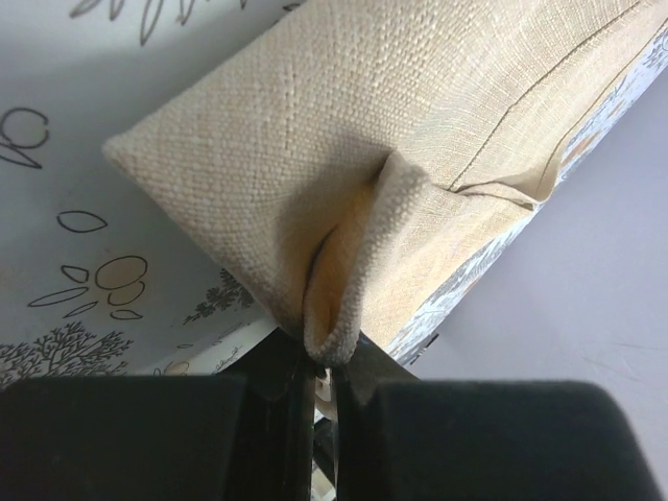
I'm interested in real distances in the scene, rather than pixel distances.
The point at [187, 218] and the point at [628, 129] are 573 mm apart.
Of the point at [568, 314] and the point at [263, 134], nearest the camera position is the point at [263, 134].
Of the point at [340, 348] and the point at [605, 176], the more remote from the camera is the point at [605, 176].
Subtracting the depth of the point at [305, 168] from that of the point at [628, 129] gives 392 mm.
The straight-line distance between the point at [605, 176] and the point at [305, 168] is 551 mm.
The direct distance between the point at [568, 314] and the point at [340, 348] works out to 588 mm.
